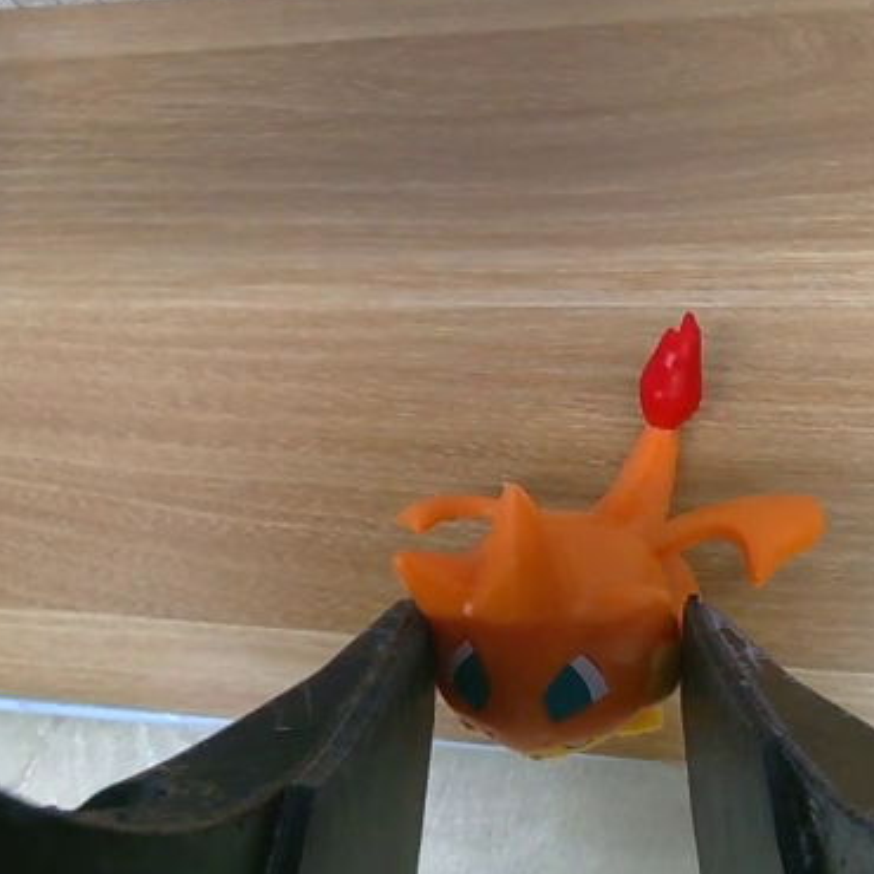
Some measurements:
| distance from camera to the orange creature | 12.7 centimetres. |
